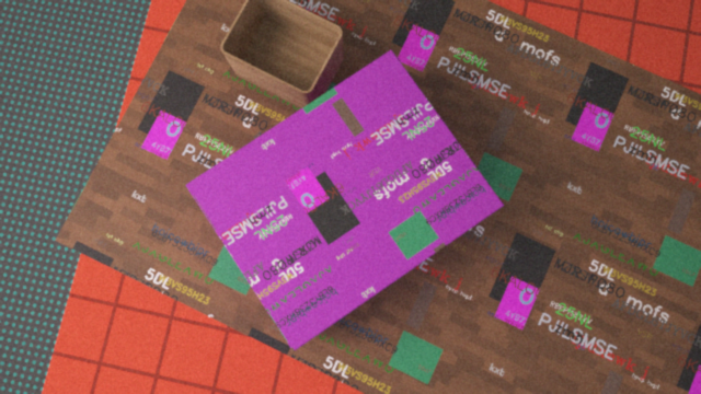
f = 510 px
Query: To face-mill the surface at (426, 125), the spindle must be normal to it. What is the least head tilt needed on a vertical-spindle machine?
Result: 0 degrees
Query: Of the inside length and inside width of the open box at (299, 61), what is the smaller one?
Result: 0.066 meters
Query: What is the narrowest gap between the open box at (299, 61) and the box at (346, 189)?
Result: 0.013 meters
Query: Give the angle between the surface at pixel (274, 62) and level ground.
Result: 0 degrees
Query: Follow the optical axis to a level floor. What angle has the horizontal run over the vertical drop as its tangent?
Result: 7 degrees
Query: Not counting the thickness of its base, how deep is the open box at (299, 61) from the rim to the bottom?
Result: 0.055 meters
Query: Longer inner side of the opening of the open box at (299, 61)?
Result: 0.088 meters
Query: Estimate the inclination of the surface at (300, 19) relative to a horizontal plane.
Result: 90 degrees
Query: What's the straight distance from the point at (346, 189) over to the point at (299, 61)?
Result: 0.164 meters
